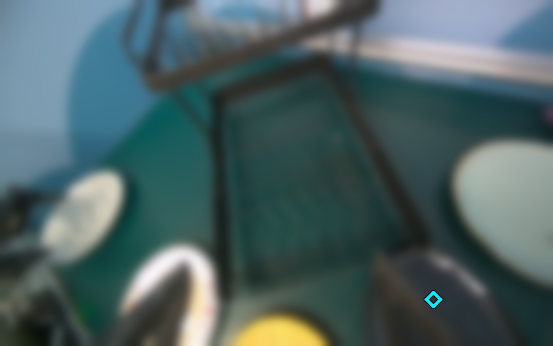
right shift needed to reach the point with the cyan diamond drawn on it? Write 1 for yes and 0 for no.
1
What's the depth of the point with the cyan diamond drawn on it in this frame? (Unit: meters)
0.068
